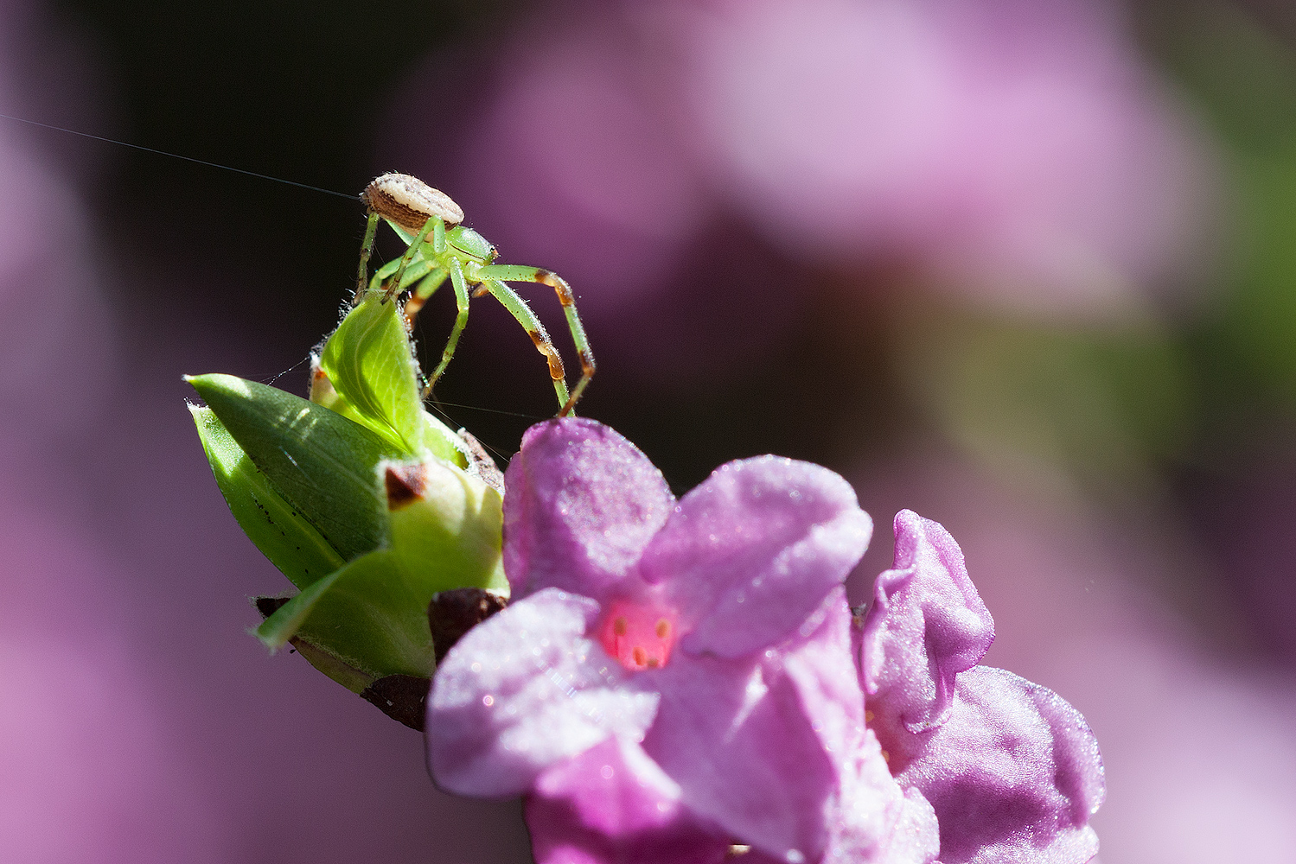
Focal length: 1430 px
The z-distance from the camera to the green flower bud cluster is 6.0 centimetres.
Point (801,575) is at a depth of 5.3 centimetres.
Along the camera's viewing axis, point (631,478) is 5.7 centimetres out.
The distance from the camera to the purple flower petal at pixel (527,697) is 5.0 centimetres.
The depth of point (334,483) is 6.0 centimetres.
